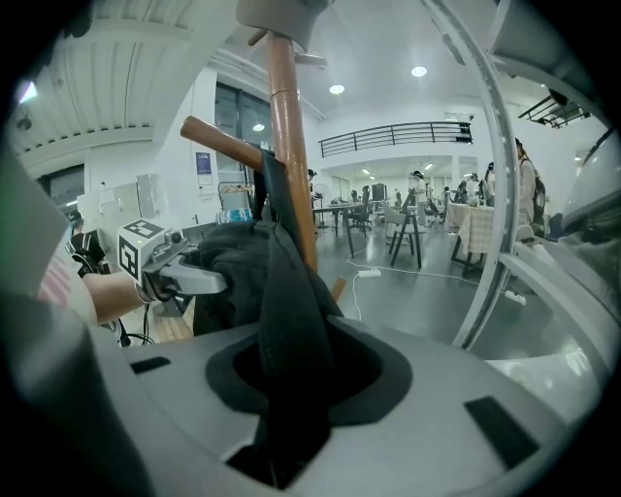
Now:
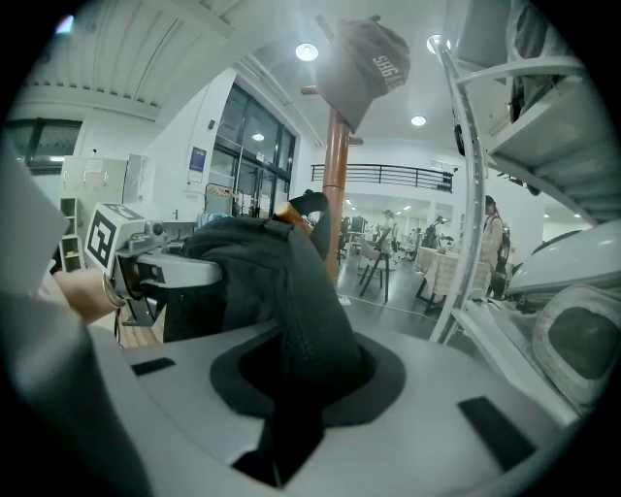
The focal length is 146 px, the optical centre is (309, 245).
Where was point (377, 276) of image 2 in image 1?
[407, 242]
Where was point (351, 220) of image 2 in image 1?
[371, 189]
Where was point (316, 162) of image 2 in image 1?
[323, 137]
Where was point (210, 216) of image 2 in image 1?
[227, 214]
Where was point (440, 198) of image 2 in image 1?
[461, 151]
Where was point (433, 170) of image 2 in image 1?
[448, 121]
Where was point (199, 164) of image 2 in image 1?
[206, 167]
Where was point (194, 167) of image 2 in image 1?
[202, 171]
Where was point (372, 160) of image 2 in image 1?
[381, 122]
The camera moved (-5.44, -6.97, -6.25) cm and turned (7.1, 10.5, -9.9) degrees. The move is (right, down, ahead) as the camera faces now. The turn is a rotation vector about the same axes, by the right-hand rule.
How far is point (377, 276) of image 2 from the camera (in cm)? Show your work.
In image 1: (407, 242)
Lens distortion: too large to triangulate
Depth ~ 261.9 cm
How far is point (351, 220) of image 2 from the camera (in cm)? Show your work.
In image 1: (371, 189)
Lens distortion: small
Without the rotation = (371, 189) rotated by (-7.1, -10.5, 9.9) degrees = (346, 220)
Disparity in x = 346 - 351 = -5 px, too small to triangulate
Depth ~ 393.2 cm
